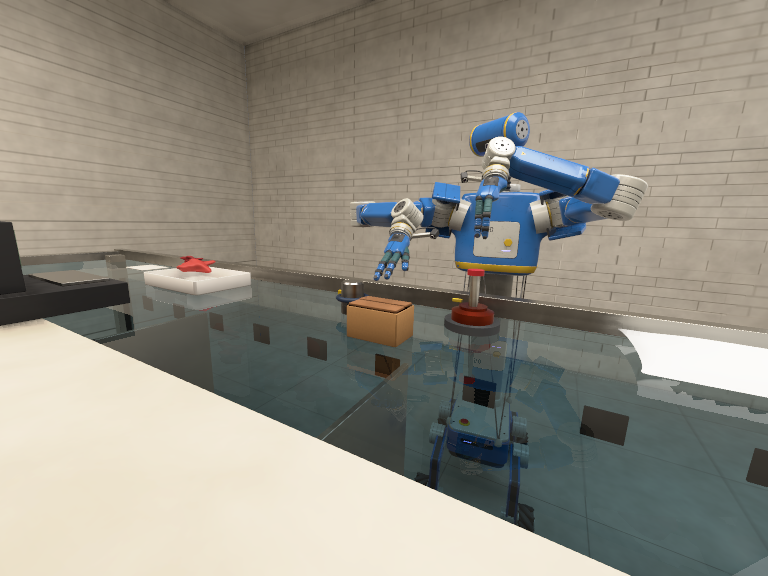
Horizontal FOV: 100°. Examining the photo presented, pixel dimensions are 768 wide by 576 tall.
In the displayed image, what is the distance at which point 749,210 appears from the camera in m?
2.03

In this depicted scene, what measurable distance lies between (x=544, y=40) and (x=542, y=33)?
0.176 feet

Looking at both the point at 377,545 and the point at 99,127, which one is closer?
the point at 377,545

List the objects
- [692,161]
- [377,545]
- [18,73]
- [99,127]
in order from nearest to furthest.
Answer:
[377,545]
[692,161]
[18,73]
[99,127]

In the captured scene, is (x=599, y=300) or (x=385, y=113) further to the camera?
(x=385, y=113)

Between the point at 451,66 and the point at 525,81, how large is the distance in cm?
64.3

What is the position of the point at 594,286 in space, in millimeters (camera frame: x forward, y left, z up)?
(2498, -1640, 12)

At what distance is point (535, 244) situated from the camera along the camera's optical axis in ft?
3.85

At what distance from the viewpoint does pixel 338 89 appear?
3.29 metres

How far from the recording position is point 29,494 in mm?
308

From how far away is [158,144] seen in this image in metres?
3.14

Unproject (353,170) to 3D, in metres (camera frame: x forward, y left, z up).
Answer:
(3.365, 0.320, 1.233)

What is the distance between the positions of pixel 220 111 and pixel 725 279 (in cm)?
481.0

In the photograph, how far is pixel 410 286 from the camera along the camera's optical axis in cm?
113.9

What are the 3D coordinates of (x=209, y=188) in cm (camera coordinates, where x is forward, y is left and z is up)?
(363.9, 198.0, 112.9)

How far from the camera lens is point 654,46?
83.19 inches

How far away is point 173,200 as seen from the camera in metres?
3.32

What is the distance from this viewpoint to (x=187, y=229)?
3480 mm

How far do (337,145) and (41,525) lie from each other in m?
3.58

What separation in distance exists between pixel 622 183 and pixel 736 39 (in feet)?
7.56

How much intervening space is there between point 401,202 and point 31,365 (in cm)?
84.5

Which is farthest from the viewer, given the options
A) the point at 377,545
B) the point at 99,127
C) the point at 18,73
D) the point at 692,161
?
the point at 99,127

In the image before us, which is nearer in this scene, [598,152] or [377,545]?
[377,545]
